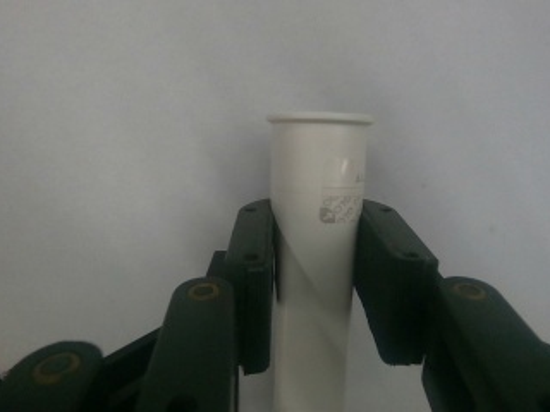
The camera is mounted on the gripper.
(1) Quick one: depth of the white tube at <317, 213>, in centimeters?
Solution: 7.4 cm
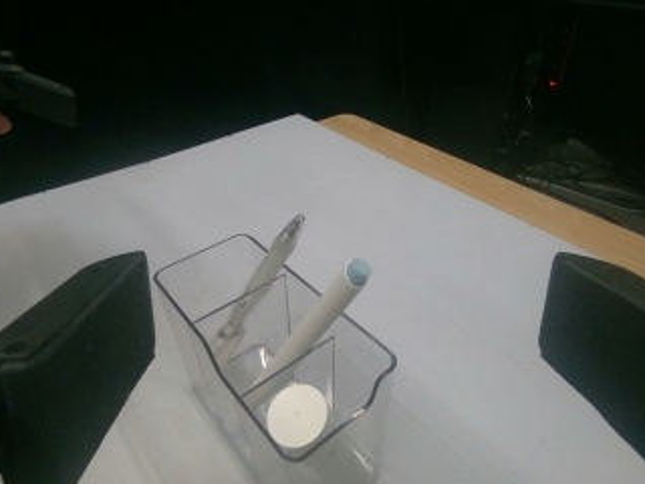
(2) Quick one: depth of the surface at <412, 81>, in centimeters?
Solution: 164.6 cm
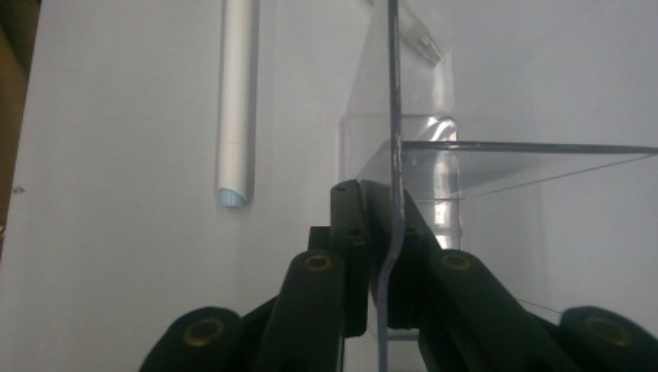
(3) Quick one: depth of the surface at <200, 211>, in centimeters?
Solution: 15.9 cm
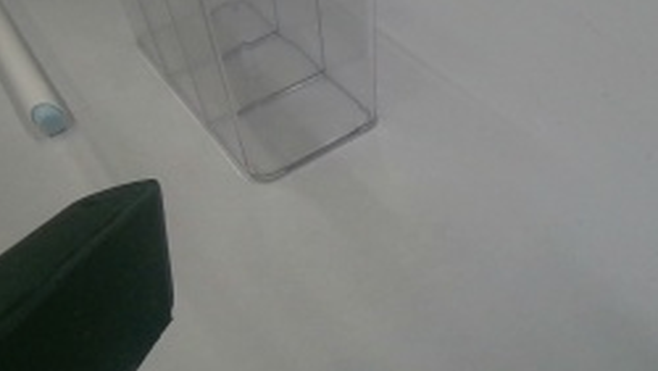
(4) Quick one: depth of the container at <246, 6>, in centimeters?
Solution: 16.7 cm
